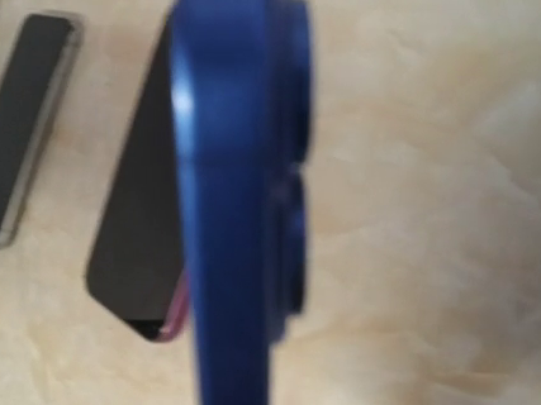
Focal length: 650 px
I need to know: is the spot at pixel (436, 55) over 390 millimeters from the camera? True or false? false
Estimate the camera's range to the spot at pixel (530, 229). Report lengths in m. Somewhere near 0.181 meters.
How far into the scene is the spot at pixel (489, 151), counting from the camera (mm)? That's 194 millimeters.
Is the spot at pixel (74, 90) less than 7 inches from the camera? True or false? false
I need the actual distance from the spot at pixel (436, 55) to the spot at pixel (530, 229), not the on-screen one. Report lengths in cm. The distance is about 6.8 centimeters.
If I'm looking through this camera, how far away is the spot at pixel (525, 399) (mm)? The depth is 172 millimeters.
